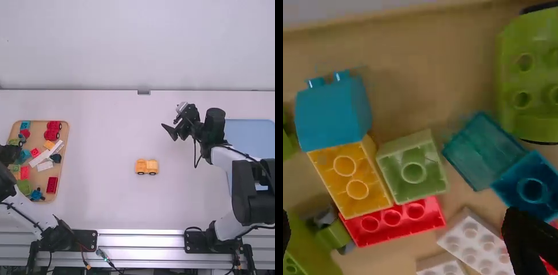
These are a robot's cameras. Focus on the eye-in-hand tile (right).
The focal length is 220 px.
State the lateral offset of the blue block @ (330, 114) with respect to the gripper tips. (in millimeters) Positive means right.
-33
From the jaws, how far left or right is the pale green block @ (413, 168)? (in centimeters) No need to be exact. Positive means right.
+1
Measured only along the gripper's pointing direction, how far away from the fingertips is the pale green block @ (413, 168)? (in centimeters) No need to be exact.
4
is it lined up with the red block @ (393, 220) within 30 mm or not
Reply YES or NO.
NO
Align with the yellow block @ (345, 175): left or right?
left
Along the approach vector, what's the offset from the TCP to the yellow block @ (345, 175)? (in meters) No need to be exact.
0.04
